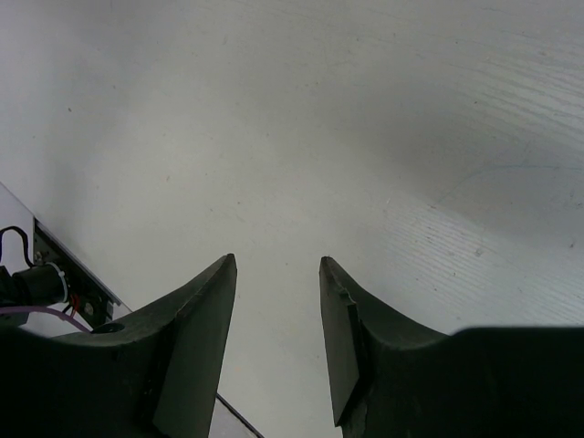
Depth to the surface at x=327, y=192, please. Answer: 27.6 centimeters.
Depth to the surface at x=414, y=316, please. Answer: 25.7 centimeters.
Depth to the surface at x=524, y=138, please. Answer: 20.0 centimeters.
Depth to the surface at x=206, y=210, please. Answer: 35.3 centimeters.
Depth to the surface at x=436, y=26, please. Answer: 21.2 centimeters.
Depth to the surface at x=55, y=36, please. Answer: 44.1 centimeters.
